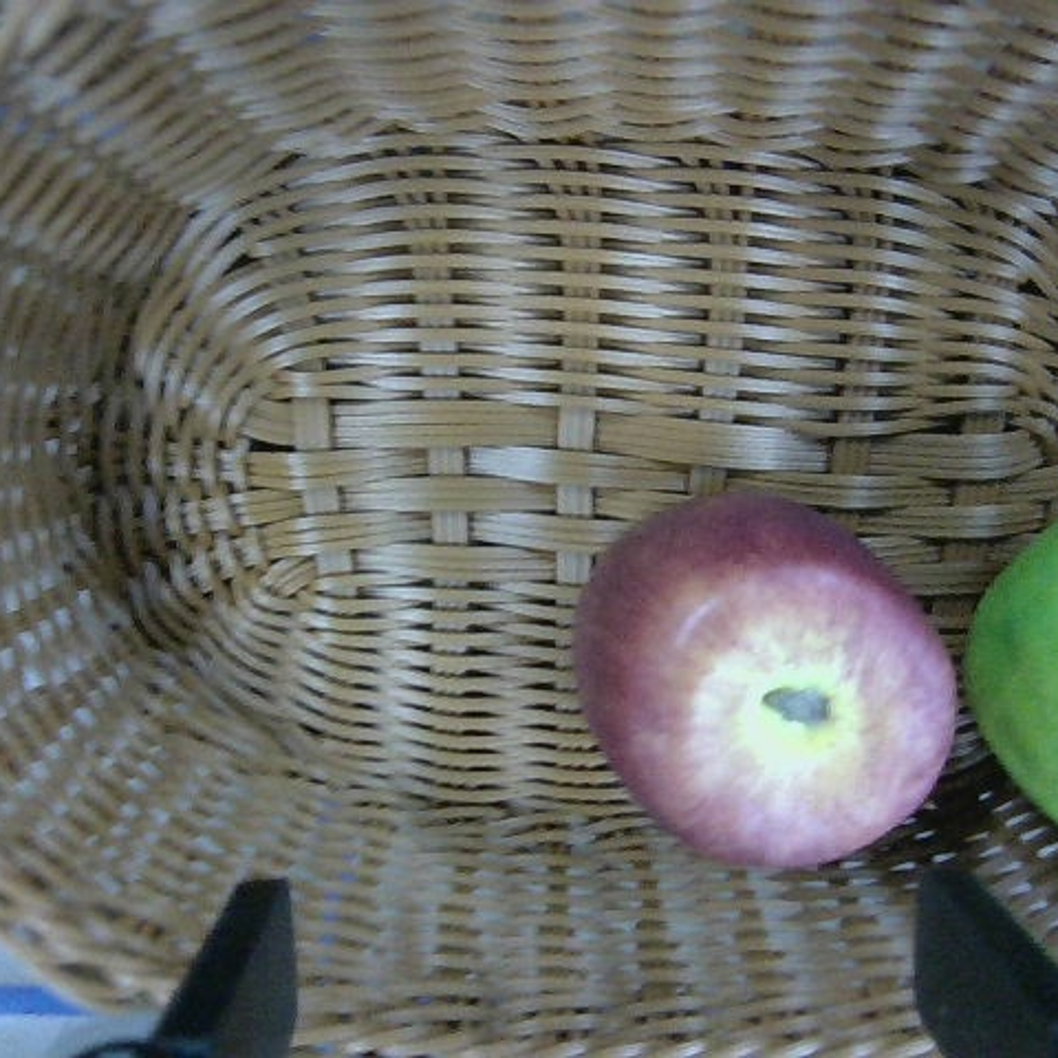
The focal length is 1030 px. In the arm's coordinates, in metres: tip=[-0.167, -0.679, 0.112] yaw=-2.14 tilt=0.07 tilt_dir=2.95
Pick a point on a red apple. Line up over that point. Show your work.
Red apple: pixel (765, 682)
Spot straight below the gripper: (560, 695)
Gap right in the image: about 0.032 m
Gap up in the image: about 0.025 m
Image right, in the arm's axes = (cos(yaw), sin(yaw)) = (cos(-2.14), sin(-2.14)) = (-0.539, -0.842)
Image up, in the arm's axes = (-sin(yaw), cos(yaw)) = (0.842, -0.539)
Move = gap right * image right + gap up * image up = 0.032 * (-0.539, -0.842) + 0.025 * (0.842, -0.539) = (0.004, -0.040) m
New position = tip + move = (-0.167, -0.679) + (0.004, -0.040) = (-0.163, -0.719) m
Length of the move = sqrt(0.004^2 + (-0.040)^2) = 0.040 m
Lined up before moving (within 0.02 m)? 0.040 >= 0.02, so no
